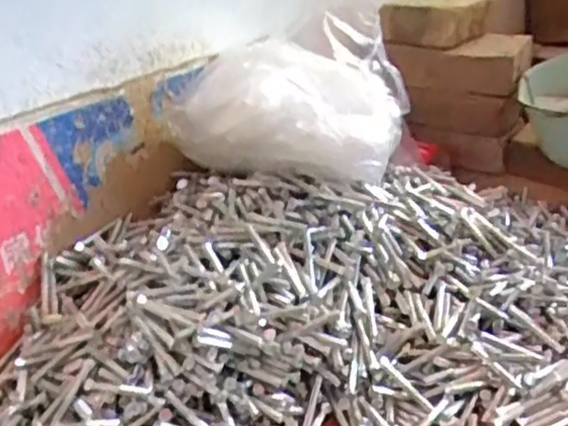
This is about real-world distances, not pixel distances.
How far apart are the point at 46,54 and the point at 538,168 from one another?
59.3 centimetres

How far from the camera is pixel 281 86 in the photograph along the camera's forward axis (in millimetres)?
639

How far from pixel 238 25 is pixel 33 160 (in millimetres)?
577

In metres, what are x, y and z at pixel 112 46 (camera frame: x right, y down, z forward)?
(-0.163, -0.159, 0.646)

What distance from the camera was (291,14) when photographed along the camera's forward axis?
0.945 meters

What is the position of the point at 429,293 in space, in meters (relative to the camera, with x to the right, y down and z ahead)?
(0.131, 0.072, 0.607)

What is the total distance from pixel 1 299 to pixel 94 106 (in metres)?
0.195

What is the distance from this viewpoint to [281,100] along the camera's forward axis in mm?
642

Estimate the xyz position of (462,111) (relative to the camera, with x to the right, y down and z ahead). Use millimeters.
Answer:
(224, -127, 848)

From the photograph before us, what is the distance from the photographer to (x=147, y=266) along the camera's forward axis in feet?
1.892

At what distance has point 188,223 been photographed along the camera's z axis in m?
0.637

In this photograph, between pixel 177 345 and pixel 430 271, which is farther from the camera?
pixel 430 271

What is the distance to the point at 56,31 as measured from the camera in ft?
1.950

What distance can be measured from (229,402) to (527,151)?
52.9 cm

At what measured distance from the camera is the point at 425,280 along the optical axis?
62.8cm

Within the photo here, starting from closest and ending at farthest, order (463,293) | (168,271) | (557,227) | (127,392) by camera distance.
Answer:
(127,392), (168,271), (463,293), (557,227)

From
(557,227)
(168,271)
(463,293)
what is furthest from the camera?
(557,227)

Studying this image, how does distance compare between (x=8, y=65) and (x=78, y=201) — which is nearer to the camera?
(x=8, y=65)

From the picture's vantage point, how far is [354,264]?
0.619 m

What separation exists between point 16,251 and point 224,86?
0.240 m

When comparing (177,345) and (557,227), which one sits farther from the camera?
(557,227)

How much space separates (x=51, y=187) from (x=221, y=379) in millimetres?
236

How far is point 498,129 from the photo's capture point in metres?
0.853
